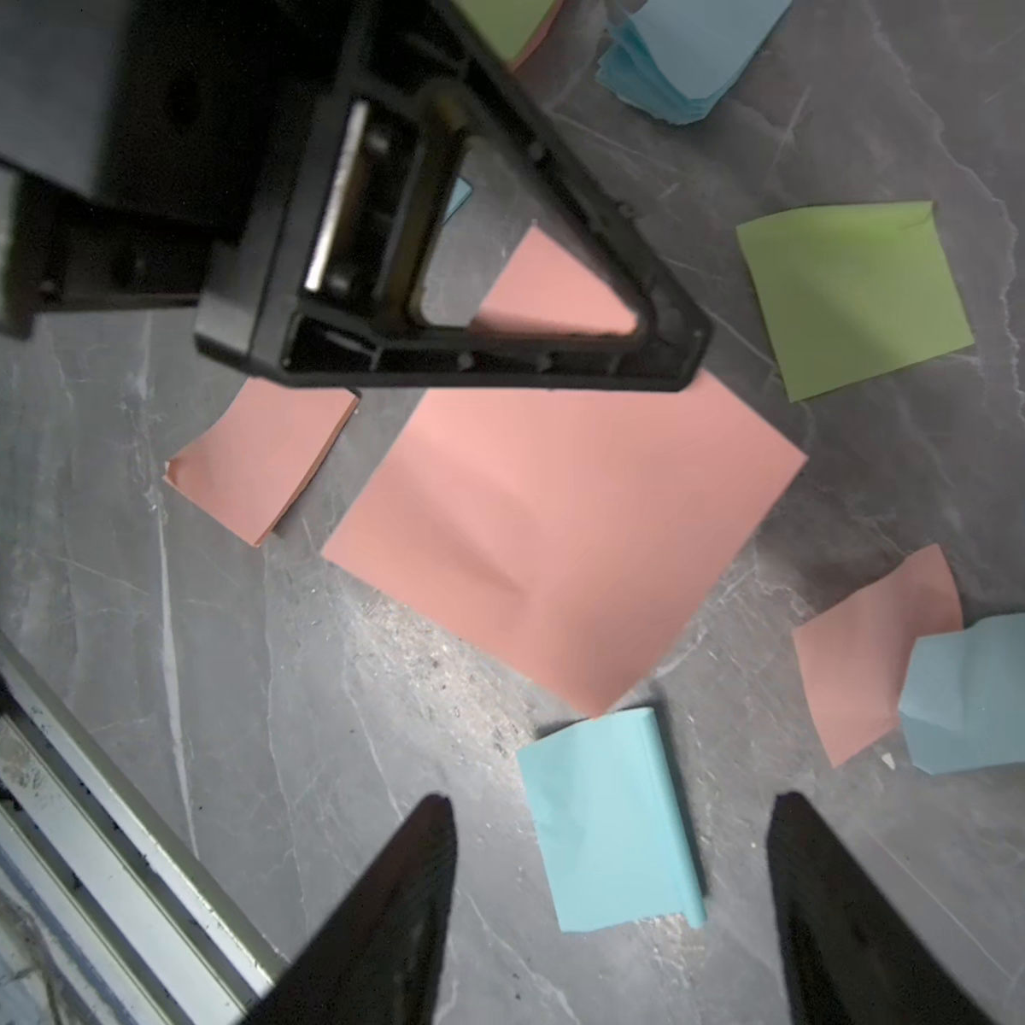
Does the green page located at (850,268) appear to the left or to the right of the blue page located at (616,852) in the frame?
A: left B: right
B
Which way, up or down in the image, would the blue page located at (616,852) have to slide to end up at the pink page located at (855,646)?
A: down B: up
B
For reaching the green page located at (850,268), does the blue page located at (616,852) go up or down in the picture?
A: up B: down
A
